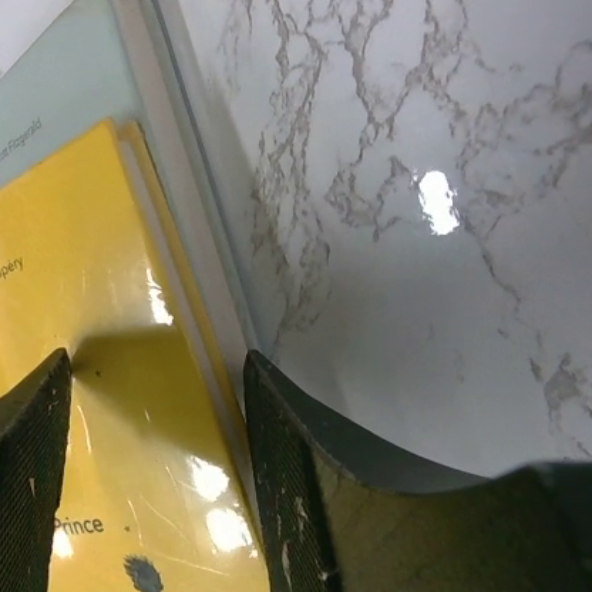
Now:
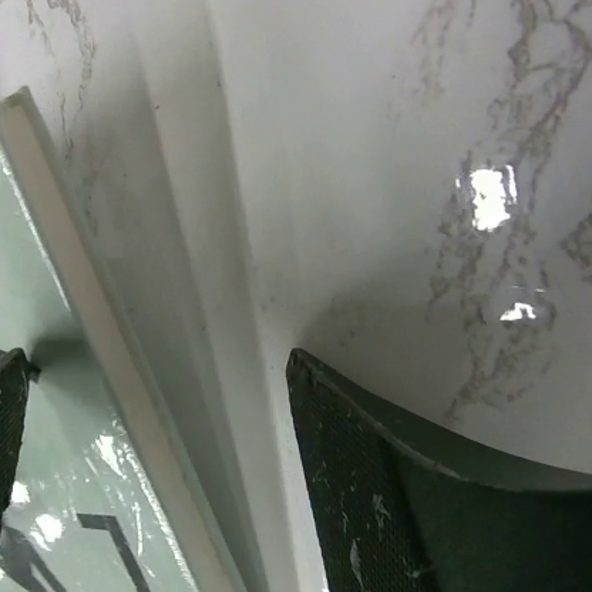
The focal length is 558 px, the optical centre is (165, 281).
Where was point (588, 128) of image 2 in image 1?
[328, 109]
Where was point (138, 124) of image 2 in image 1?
hidden
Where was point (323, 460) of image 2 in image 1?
on the gripper
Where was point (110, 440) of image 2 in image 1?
moved
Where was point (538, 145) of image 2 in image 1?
[302, 124]
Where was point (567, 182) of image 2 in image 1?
[322, 150]
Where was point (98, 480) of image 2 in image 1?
moved
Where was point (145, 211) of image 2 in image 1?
hidden
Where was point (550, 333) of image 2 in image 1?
[328, 266]
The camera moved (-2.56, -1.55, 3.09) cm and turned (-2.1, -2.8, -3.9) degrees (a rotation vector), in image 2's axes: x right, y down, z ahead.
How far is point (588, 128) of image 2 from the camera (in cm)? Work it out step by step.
Same point in image 1: (328, 109)
Lens distortion: too large to triangulate
Depth ≈ 9.4 cm
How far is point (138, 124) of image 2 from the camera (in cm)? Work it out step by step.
Same point in image 1: hidden, so can't triangulate
Depth ≈ 18.3 cm
